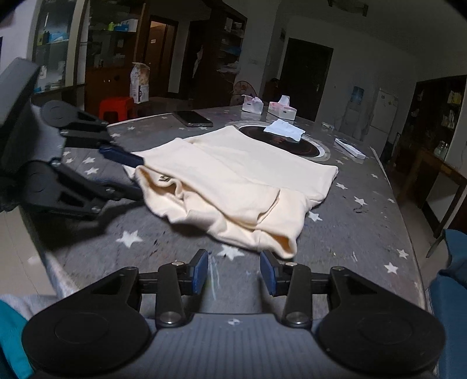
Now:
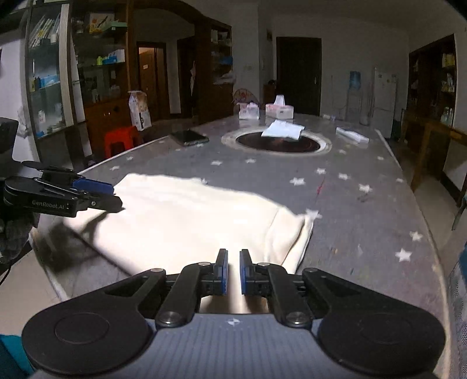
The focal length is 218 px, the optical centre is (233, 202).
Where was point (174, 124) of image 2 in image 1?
[169, 104]
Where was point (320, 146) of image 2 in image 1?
[319, 153]
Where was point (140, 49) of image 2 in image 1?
[152, 22]
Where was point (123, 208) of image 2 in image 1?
moved
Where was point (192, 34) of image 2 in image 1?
[206, 18]
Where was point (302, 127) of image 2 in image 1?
[303, 131]
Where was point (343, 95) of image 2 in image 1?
[342, 107]
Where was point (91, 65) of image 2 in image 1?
[102, 29]
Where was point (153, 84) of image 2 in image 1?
[156, 60]
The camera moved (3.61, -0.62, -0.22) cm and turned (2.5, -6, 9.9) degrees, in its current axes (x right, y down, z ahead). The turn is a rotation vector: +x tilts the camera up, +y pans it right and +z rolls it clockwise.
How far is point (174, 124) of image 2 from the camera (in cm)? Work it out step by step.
Same point in image 1: (169, 104)
Lens distortion: too large to triangulate
Depth ≈ 420.7 cm
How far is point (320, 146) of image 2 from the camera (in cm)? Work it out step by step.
Same point in image 1: (319, 153)
Lens distortion: too large to triangulate
Depth ≈ 53.1 cm
